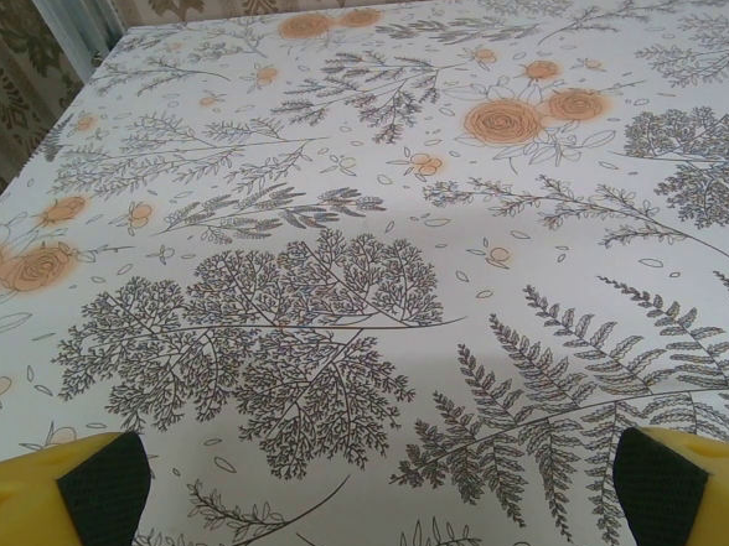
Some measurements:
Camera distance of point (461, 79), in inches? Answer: 11.2 in, roughly.
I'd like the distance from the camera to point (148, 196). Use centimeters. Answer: It's about 25.2 cm away.
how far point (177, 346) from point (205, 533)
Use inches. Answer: Around 2.8 in, point to point.
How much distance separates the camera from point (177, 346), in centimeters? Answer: I'd say 19.1 cm.
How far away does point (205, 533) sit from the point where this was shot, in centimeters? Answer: Roughly 14.7 cm.
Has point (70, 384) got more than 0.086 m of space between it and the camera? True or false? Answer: true
